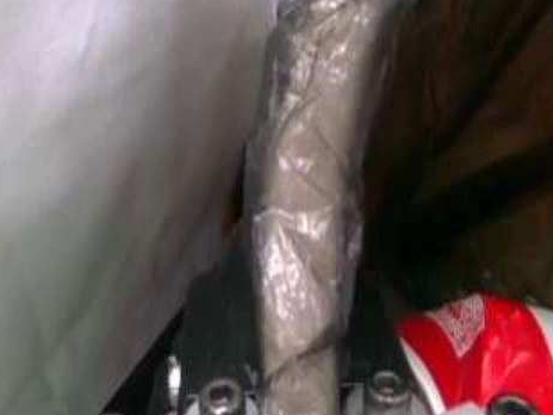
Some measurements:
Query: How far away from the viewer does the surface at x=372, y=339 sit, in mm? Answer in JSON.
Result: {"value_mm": 113}
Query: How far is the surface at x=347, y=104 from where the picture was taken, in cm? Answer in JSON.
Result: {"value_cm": 10.6}
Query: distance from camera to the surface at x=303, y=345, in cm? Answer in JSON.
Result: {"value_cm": 10.0}
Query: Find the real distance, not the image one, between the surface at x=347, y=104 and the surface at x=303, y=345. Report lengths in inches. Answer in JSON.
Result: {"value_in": 1.3}
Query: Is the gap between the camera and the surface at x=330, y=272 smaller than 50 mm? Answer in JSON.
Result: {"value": false}
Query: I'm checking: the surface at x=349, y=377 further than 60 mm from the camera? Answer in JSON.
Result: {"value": true}
